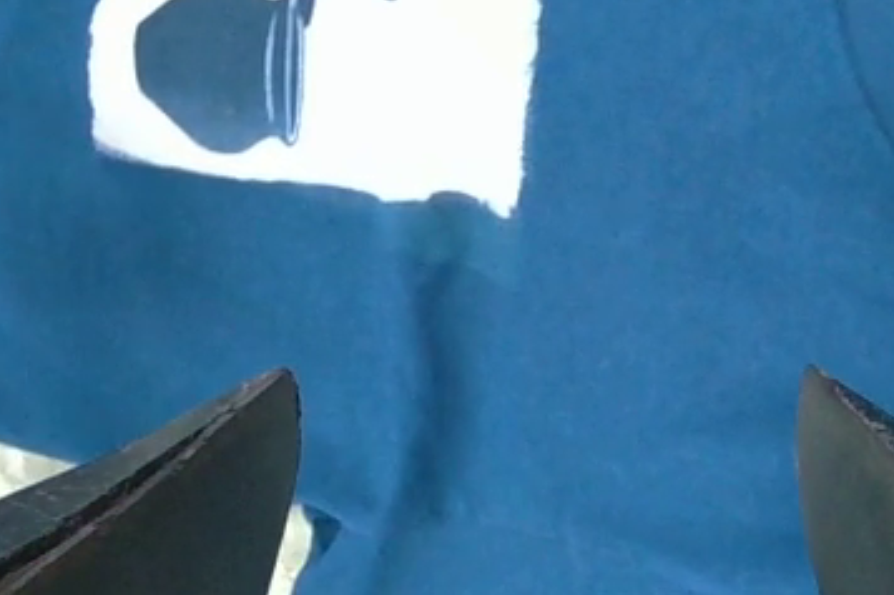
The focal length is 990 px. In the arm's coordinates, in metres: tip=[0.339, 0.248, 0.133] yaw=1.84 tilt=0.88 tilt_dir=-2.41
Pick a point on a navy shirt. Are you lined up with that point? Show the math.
Navy shirt: at (885, 121)
Where the gripper would land if lowered straight down: (775, 300)
Offset right in the image ≈ 0.027 m
Offset up in the image ≈ 0.044 m
Image right, in the arm's axes = (cos(yaw), sin(yaw)) = (cos(1.84), sin(1.84)) = (-0.266, 0.964)
Image up, in the arm's axes = (-sin(yaw), cos(yaw)) = (-0.964, -0.266)
Move = offset right · image right + offset up · image up = 0.027 · (-0.266, 0.964) + 0.044 · (-0.964, -0.266) = (-0.050, 0.014) m
New position = tip + move = (0.339, 0.248) + (-0.050, 0.014) = (0.289, 0.262) m
Length of the move = √((-0.050)² + 0.014²) = 0.052 m
Lined up (within 0.02 m)? 0.052 ≥ 0.02, so no
